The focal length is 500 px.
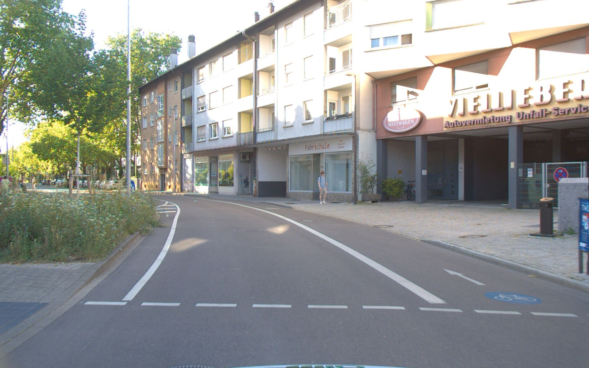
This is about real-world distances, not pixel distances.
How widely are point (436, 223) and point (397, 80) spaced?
12.5 metres

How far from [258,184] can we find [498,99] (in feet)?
68.9

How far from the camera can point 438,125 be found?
25582mm

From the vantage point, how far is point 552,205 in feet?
41.2

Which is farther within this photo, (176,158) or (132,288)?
(176,158)

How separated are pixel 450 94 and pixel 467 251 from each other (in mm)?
14703

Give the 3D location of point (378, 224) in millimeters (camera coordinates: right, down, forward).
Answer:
(2932, 1535, 18378)

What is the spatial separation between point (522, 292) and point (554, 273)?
57.8 inches

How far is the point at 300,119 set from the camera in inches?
1341

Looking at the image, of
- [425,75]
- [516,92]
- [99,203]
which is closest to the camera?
[99,203]

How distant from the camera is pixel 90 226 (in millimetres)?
9661

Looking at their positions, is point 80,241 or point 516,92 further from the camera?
point 516,92

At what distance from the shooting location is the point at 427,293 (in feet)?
25.2

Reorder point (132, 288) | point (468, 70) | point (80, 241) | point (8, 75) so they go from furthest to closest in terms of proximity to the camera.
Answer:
point (8, 75), point (468, 70), point (80, 241), point (132, 288)

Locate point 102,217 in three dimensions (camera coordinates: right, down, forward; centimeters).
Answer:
(-480, 85, 1210)

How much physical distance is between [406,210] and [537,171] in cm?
649

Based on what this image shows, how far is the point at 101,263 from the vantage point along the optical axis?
8.61 meters

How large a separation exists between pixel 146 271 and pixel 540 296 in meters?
6.67

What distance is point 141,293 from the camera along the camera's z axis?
728 cm

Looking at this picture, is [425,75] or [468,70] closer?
[468,70]

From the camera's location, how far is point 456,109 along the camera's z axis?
24.7 m

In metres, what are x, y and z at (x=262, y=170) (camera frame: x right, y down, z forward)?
(-2.96, -0.80, 39.31)

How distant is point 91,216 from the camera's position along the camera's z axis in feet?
35.5
